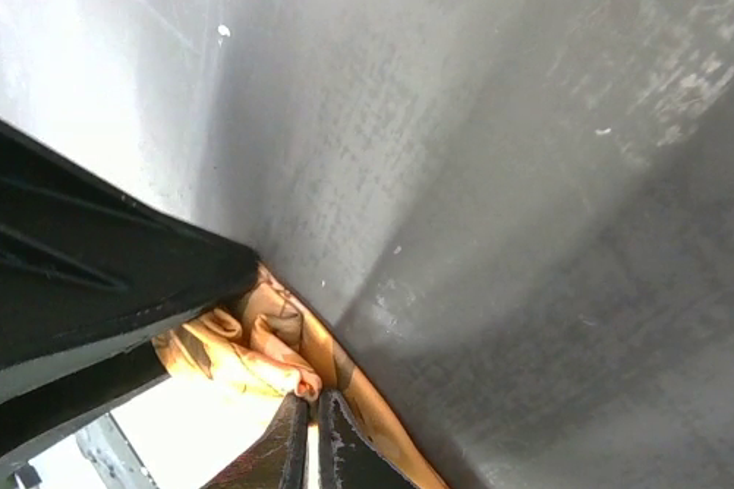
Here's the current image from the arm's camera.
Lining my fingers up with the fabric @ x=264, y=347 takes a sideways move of 0.013 metres left.
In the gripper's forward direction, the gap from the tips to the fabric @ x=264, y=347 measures 0.007 metres.
